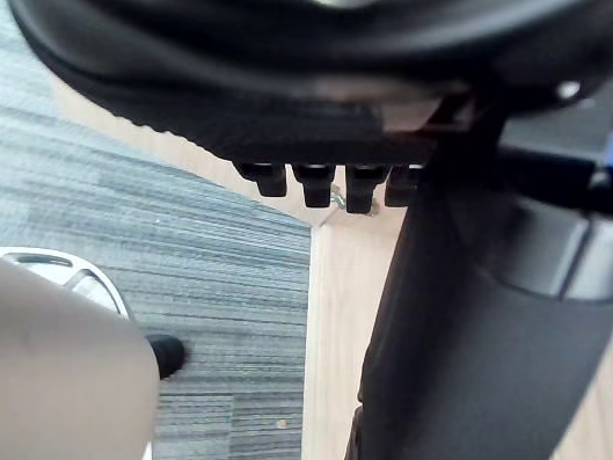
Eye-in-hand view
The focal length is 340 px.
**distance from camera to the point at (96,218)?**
57.4 cm

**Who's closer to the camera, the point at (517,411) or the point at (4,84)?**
the point at (517,411)

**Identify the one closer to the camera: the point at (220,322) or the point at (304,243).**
the point at (220,322)

